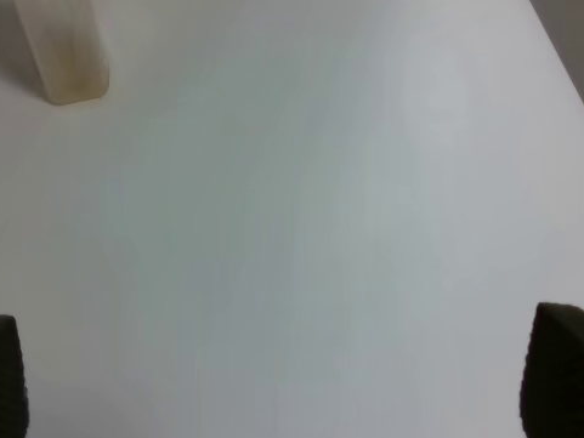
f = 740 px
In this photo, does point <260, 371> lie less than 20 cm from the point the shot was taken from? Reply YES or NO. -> NO.
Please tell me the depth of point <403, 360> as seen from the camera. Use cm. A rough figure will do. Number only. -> 34
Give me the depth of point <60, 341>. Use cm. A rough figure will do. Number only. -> 33
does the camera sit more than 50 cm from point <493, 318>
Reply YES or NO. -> NO.
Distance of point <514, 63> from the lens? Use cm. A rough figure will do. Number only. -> 47
